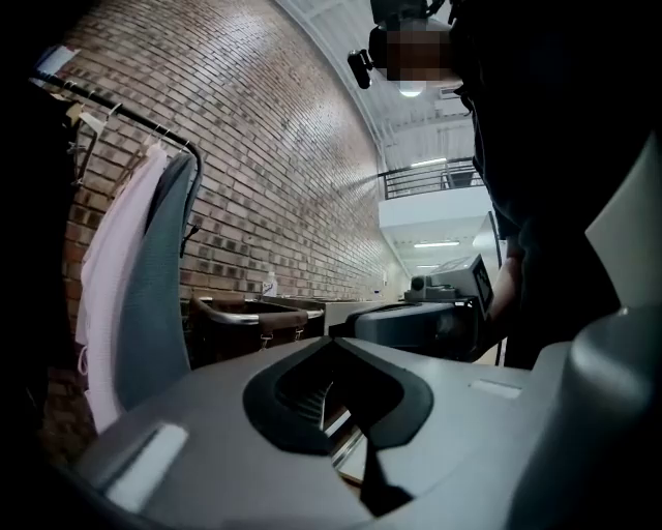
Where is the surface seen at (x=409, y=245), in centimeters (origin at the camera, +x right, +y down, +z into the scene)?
(221.9, -48.4, 415.2)

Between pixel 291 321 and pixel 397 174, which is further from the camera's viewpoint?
pixel 397 174

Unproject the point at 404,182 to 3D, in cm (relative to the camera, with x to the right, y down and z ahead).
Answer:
(171.2, -185.6, 318.7)

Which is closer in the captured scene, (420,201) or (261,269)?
(261,269)

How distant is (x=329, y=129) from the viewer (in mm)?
1558

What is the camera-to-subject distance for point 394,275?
4.53 m

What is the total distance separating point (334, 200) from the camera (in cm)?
155.4

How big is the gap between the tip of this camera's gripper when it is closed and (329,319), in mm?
415

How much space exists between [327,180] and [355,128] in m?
2.06

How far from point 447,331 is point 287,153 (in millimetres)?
1295

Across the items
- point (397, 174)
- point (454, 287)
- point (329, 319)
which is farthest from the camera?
point (397, 174)

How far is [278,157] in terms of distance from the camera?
92.1cm

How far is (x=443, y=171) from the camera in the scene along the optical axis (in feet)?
8.98

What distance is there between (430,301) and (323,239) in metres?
1.22

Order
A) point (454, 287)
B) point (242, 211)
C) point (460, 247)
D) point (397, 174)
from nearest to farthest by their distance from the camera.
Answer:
1. point (454, 287)
2. point (242, 211)
3. point (397, 174)
4. point (460, 247)

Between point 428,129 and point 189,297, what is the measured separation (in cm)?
581.4

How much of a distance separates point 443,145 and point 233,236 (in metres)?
5.78

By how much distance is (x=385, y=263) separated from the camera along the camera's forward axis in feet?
11.46

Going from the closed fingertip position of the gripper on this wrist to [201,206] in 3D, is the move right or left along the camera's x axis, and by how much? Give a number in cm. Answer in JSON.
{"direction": "left", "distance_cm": 57.0}

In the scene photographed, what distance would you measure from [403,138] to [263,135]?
15.752 ft

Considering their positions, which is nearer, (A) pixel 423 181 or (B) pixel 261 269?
(B) pixel 261 269

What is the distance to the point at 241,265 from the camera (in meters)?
0.71

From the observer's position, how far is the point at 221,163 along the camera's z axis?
60.2 cm

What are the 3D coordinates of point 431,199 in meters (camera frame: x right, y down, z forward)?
(1.980, -1.250, 2.634)

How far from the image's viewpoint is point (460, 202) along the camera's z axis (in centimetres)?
232.8

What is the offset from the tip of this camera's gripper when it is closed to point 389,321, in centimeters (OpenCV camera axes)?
(4.0, -0.5, 1.1)

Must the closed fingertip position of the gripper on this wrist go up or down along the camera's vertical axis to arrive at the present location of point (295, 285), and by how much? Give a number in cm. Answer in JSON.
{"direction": "down", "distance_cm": 9.7}
